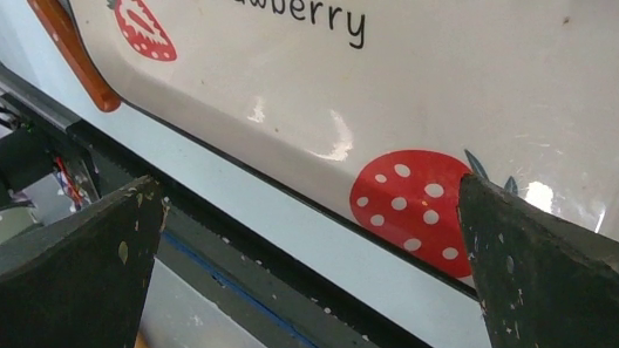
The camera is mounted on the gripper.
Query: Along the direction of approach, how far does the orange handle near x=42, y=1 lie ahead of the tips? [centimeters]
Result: The axial distance from the jaws to the orange handle near x=42, y=1 is 23.6 centimetres.
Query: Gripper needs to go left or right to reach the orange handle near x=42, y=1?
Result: In the photo, the orange handle near x=42, y=1 is found to the left of the gripper.
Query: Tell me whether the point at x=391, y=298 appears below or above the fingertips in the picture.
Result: In the picture, the point at x=391, y=298 is below the fingertips.
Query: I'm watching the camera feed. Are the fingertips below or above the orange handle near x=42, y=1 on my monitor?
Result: The fingertips appear below the orange handle near x=42, y=1 in the image.
